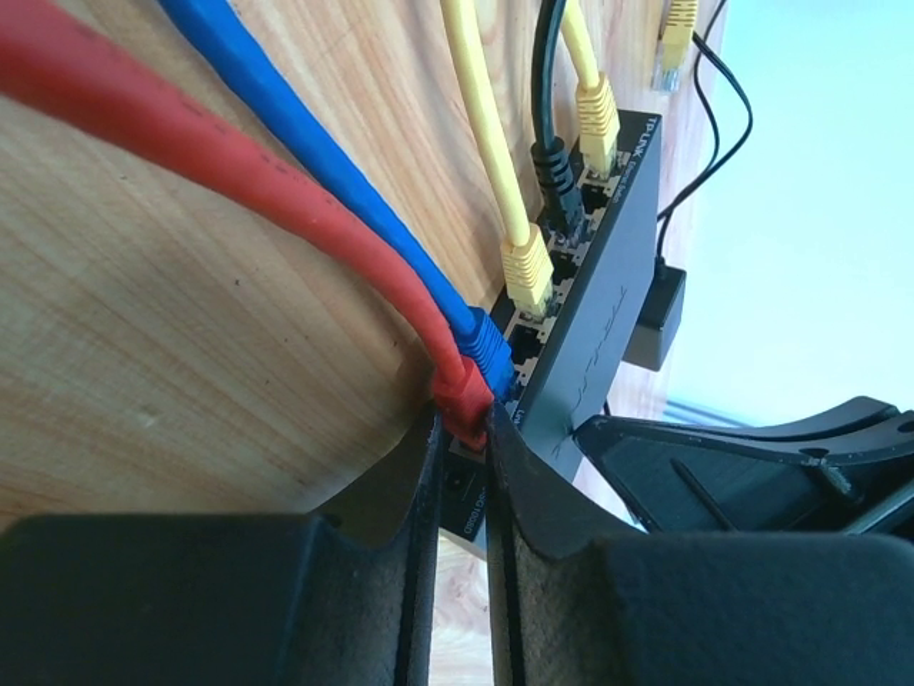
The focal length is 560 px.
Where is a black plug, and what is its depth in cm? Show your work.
Location: (563, 200)
Edge pixels: (543, 196), (579, 188)
Size in the image = sqrt((579 - 543)**2 + (196 - 188)**2) = 37 px
Actual size ~ 1.1 cm
Distance = focal length * actual size / size in the image = 560 * 1.1 / 37 = 16.6 cm
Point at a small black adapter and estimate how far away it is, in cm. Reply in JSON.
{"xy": [661, 310], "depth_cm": 34.2}
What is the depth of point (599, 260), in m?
0.176
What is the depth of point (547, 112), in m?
0.143
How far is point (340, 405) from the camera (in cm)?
11.8
